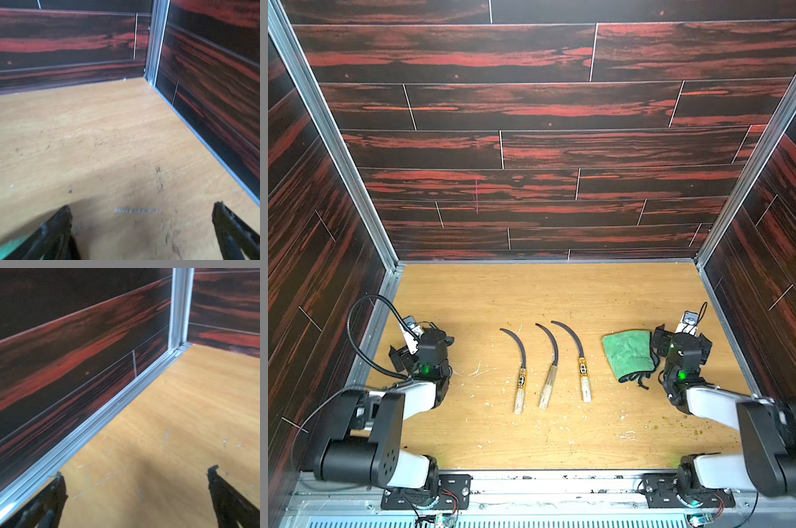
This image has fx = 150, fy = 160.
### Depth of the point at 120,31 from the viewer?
40 cm

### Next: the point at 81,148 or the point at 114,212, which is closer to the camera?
the point at 114,212

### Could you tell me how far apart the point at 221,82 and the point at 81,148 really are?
29 cm

